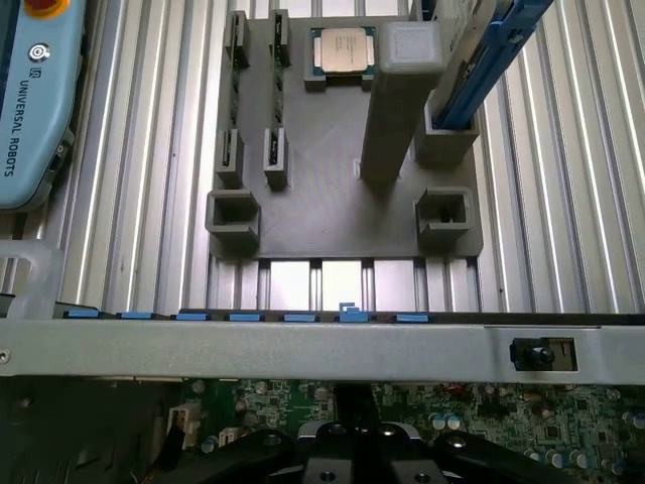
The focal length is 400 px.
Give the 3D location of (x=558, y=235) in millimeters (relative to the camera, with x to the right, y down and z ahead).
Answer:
(186, -9, 308)

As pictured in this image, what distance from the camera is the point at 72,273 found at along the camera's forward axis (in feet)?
0.999

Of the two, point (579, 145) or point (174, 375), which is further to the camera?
point (579, 145)

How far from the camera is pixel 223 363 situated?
119mm

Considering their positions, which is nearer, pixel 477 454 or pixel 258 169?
pixel 477 454

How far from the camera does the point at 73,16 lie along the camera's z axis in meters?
0.323

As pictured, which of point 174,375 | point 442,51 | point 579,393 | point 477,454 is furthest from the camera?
point 579,393

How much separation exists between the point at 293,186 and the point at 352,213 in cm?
5.1

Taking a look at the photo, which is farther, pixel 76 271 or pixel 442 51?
pixel 76 271

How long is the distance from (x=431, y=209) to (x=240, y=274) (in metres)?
0.152

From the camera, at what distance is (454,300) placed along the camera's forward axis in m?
0.295

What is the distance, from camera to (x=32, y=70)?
30.9cm

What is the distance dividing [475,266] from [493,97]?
0.501 ft

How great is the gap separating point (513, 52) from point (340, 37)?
0.543 feet

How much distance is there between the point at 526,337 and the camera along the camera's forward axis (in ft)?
0.396

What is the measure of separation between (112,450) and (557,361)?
0.662 ft

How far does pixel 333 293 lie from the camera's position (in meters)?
0.297

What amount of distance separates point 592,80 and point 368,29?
0.659 feet

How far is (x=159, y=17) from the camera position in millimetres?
367

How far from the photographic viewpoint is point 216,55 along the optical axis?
0.354 meters

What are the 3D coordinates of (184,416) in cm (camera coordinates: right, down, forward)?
(-8.4, 10.4, 24.1)

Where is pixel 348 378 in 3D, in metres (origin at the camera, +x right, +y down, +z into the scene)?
(0.008, 0.039, 0.118)

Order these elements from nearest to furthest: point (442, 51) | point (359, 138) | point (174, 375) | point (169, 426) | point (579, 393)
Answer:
point (174, 375) → point (442, 51) → point (169, 426) → point (579, 393) → point (359, 138)
